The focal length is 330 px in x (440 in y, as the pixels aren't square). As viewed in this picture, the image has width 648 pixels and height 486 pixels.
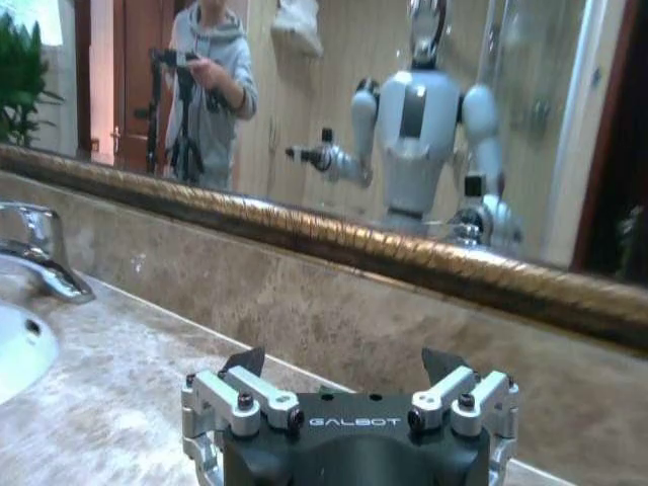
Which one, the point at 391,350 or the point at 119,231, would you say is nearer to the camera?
the point at 391,350

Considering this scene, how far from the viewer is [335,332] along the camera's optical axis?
0.459 metres

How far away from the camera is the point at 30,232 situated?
1.843ft

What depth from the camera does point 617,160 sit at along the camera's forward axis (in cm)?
102.7

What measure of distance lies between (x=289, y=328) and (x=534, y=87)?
5.649 feet

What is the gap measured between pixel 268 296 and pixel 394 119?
734 millimetres

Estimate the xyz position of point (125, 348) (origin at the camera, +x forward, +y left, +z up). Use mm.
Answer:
(489, 301, -110)

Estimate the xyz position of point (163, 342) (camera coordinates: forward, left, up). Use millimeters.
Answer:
(513, 255, -108)

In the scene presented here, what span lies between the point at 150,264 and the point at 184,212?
0.397 ft

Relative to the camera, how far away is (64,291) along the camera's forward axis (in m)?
0.584

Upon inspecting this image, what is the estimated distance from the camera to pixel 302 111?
2.261 meters

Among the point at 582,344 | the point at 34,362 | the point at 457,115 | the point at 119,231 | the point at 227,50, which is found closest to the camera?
the point at 582,344

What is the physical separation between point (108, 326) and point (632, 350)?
27.21 inches

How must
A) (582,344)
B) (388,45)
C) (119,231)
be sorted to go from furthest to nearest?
(388,45) → (119,231) → (582,344)

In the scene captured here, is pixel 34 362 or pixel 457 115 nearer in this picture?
pixel 34 362

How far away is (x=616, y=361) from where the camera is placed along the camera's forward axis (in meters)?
0.327

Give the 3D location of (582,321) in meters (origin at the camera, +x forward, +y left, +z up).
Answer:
(0.331, -0.260, -0.054)

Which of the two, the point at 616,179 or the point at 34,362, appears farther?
the point at 616,179

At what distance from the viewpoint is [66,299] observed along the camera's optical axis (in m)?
0.587

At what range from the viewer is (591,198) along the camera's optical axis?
107.2 centimetres

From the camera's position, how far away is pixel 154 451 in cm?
34.3

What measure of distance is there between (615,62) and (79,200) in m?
1.497

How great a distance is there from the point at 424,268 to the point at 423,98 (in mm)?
747
